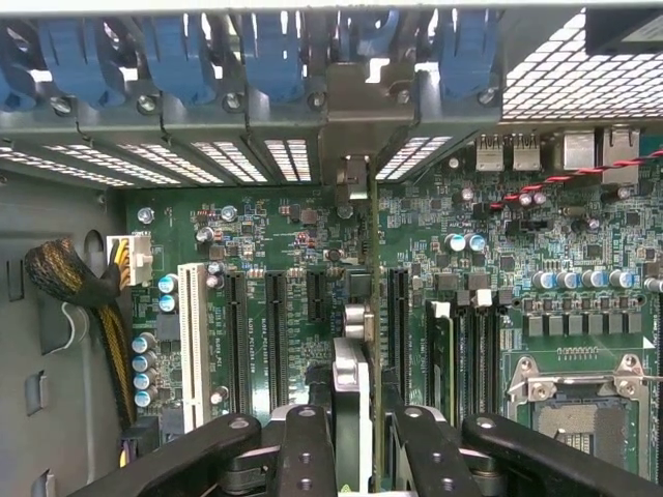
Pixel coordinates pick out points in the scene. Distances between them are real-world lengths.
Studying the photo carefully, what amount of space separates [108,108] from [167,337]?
0.442 ft

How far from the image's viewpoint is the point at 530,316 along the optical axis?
0.683ft

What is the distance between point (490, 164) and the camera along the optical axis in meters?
0.193

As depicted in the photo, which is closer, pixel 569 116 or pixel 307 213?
pixel 569 116

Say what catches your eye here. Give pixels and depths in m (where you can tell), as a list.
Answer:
- green board (281, 264): 0.208 m
- card (352, 405)

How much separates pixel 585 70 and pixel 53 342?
0.688 ft

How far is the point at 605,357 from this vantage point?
8.38 inches

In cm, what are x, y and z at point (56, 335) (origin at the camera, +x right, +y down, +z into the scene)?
(-10.9, 3.3, 16.0)

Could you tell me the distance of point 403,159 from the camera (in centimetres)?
14.8

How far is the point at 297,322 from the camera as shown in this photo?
0.686ft

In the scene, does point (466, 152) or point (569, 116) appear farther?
point (466, 152)

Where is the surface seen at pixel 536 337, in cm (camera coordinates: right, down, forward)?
(10.8, 4.4, 21.2)

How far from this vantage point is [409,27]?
9.0 centimetres

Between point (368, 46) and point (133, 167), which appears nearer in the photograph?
point (368, 46)

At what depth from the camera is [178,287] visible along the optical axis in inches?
7.66

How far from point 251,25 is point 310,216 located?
0.126m

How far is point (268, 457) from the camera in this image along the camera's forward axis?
95 millimetres

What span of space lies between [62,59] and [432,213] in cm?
16.7
